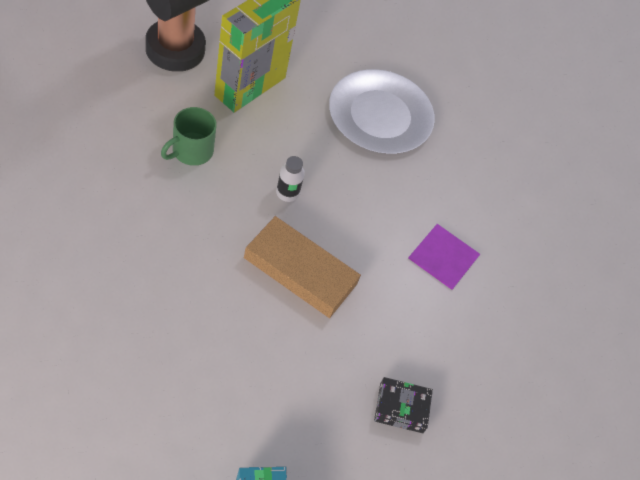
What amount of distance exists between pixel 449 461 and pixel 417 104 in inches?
28.92

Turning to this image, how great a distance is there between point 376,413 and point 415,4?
3.196 ft

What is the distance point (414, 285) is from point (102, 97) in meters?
0.690

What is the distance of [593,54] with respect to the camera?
78.46 inches

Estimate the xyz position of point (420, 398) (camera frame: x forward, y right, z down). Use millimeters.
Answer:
(1455, 163, 258)

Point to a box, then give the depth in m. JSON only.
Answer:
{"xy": [403, 405], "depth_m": 1.443}

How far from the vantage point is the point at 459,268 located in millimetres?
1628

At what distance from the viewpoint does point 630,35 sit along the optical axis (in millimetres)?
2046

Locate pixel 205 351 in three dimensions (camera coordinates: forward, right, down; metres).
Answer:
(1.467, -0.188, 0.183)

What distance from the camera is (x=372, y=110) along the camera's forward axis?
5.886ft

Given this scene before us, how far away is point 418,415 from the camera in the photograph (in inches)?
56.63

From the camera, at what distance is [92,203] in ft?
5.179

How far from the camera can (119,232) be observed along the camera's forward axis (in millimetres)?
1557

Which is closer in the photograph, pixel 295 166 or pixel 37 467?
pixel 37 467

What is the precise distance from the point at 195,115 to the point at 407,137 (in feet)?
1.375

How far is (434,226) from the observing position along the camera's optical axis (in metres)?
1.668

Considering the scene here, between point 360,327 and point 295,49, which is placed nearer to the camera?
point 360,327

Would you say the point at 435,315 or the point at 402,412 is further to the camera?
the point at 435,315
